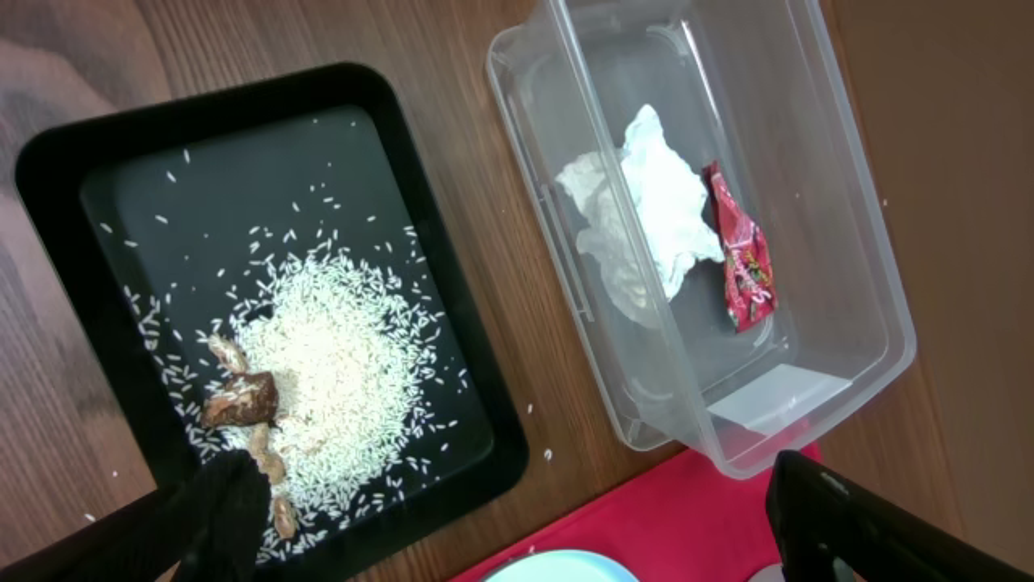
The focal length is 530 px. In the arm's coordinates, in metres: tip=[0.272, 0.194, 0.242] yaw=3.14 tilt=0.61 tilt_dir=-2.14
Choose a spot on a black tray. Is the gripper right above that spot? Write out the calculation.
Black tray: pixel (264, 131)
Going straight down, the gripper lands at: (374, 360)
Error right in the image ≈ -0.068 m
Error up in the image ≈ 0.140 m
Image right, in the arm's axes = (cos(yaw), sin(yaw)) = (cos(3.14), sin(3.14)) = (-1.000, 0.002)
Image up, in the arm's axes = (-sin(yaw), cos(yaw)) = (-0.002, -1.000)
Move = error right * image right + error up * image up = -0.068 * (-1.000, 0.002) + 0.140 * (-0.002, -1.000) = (0.068, -0.140) m
Target = tip + move = (0.272, 0.194) + (0.068, -0.140) = (0.340, 0.054) m
Length of the move = sqrt(0.068^2 + (-0.140)^2) = 0.156 m
Lined up (within 0.02 m)? 0.156 >= 0.02, so no
